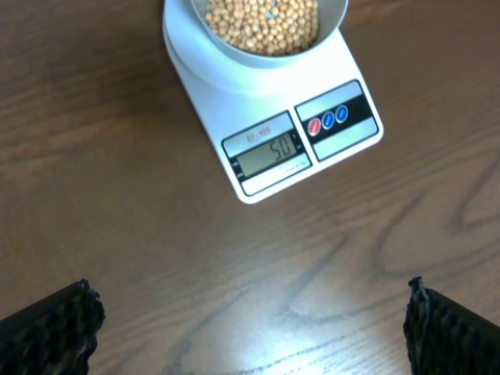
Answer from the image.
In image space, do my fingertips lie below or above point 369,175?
Below.
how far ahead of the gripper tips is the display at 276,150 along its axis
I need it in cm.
Roughly 21.6cm.
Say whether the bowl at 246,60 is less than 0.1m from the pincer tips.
No.
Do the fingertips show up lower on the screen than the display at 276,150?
Yes.
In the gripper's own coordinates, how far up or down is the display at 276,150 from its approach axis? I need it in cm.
3.2cm down.
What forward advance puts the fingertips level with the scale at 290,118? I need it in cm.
Roughly 22.9cm.
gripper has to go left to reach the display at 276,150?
No.
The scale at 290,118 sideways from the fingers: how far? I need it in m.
0.029m to the right.
